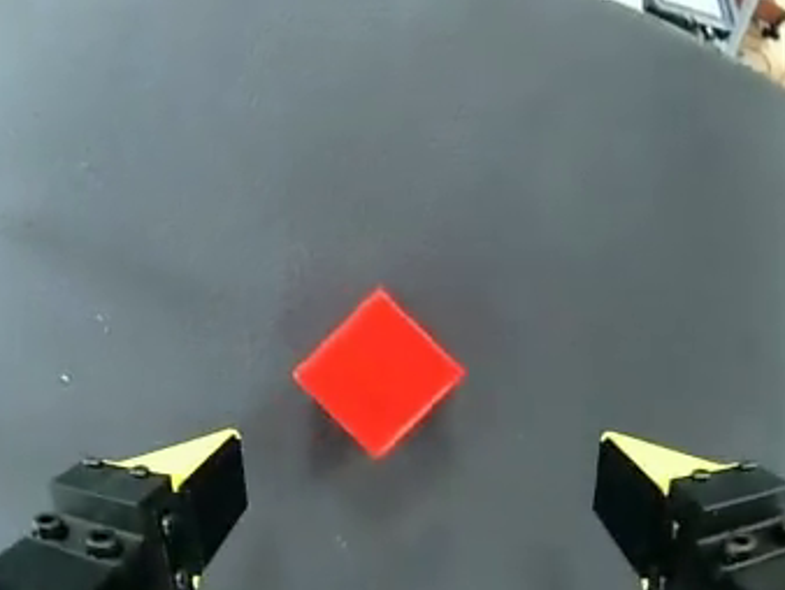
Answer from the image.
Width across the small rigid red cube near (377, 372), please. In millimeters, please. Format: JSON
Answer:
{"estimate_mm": 29}
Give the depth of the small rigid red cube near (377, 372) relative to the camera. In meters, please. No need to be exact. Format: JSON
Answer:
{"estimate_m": 0.11}
